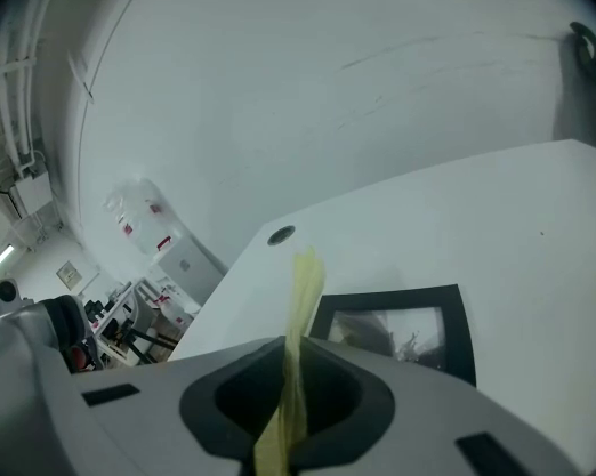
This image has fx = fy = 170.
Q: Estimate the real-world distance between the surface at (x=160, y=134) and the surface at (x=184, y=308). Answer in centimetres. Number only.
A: 114.5
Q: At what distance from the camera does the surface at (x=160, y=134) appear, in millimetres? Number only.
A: 662
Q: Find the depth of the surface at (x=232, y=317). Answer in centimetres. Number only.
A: 21.9
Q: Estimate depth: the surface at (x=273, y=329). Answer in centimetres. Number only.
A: 16.9
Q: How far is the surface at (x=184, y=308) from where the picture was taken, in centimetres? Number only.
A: 108.7
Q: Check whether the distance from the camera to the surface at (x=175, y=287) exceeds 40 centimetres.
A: yes
